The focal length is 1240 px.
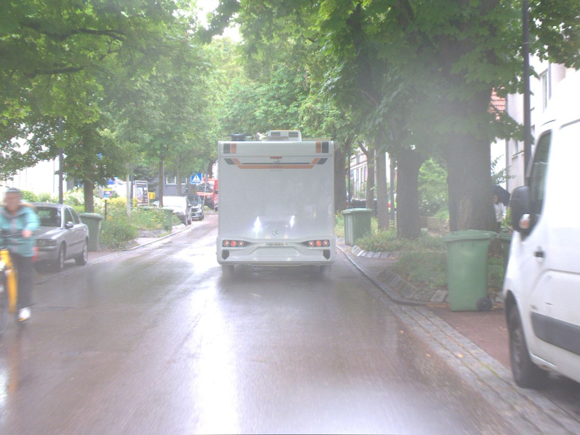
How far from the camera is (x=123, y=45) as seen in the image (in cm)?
2869

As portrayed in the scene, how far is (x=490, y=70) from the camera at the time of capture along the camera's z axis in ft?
60.9

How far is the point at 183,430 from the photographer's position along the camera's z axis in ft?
27.1

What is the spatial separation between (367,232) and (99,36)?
447 inches

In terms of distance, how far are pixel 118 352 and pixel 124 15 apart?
1231 centimetres

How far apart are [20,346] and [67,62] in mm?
16003

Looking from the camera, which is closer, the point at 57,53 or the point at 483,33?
the point at 483,33

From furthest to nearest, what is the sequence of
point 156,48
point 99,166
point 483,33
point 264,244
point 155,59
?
point 99,166, point 155,59, point 156,48, point 264,244, point 483,33

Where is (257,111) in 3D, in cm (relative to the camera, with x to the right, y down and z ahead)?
(-148, -480, 5675)

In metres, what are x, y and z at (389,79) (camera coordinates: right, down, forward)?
(2.46, -3.38, 30.60)

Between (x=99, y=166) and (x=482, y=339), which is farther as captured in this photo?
(x=99, y=166)

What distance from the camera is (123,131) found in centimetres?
4621

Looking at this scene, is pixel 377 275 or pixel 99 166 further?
pixel 99 166

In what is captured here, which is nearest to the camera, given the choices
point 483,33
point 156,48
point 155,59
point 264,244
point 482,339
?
point 482,339

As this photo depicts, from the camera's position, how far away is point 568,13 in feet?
68.1

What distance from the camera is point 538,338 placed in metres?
9.62

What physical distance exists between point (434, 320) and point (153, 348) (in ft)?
14.6

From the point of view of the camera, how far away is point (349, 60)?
32425mm

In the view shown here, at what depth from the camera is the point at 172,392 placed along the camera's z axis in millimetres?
9875

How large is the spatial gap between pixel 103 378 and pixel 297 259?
485 inches

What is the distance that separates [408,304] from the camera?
18113 mm

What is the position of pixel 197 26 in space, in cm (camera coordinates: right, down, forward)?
(-211, -434, 2841)

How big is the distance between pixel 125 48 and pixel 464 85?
11.3 metres
